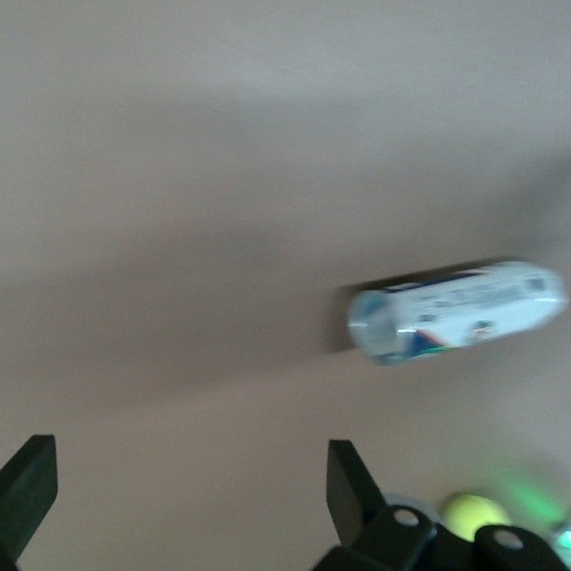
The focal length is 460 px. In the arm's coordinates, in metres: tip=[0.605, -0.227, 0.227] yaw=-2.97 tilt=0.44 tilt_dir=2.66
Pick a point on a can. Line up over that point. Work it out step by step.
Can: pixel (406, 321)
Spot straight below the gripper: (105, 276)
Offset right in the picture ~ 0.259 m
Offset up in the picture ~ -0.061 m
Picture right, in the arm's axes = (cos(yaw), sin(yaw)) = (cos(-2.97), sin(-2.97)) = (-0.985, -0.171)
Picture up, in the arm's axes = (-sin(yaw), cos(yaw)) = (0.171, -0.985)
Move = offset right * picture right + offset up * picture up = 0.259 * (-0.985, -0.171) + (-0.061) * (0.171, -0.985) = (-0.266, 0.016) m
Goal = tip + move = (0.605, -0.227) + (-0.266, 0.016) = (0.339, -0.211) m
Length of the move = sqrt((-0.266)**2 + 0.016**2) = 0.266 m
Lined up before the move (within 0.02 m)? 0.266 >= 0.02, so no
